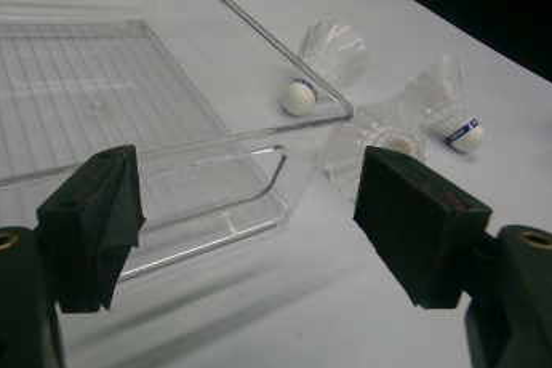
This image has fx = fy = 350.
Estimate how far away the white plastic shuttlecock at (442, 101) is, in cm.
30.2
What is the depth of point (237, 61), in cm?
32.2
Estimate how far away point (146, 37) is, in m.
0.311
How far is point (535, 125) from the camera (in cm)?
38.3
